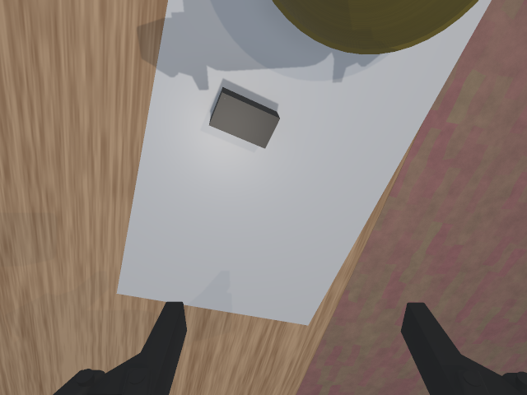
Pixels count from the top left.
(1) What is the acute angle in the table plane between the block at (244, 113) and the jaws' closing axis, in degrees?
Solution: 26
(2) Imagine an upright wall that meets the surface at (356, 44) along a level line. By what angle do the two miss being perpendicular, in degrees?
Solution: 62
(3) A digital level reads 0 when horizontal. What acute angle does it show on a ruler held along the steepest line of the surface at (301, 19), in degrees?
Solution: 60
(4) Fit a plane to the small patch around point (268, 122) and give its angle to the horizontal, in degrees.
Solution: 0
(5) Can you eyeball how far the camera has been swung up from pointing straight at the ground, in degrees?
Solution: 30
